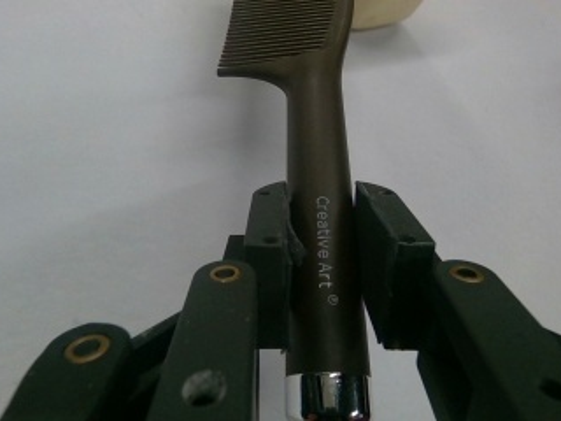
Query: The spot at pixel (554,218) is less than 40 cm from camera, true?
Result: yes
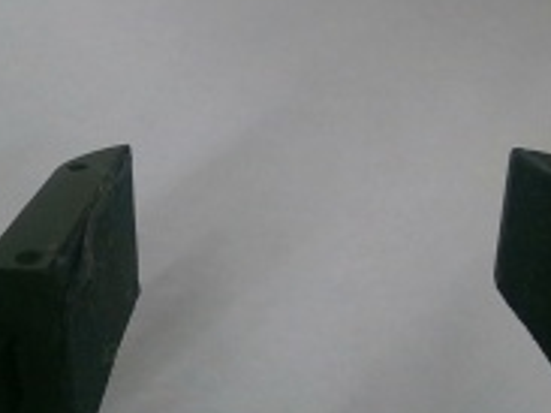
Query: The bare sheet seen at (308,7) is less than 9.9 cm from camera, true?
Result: no
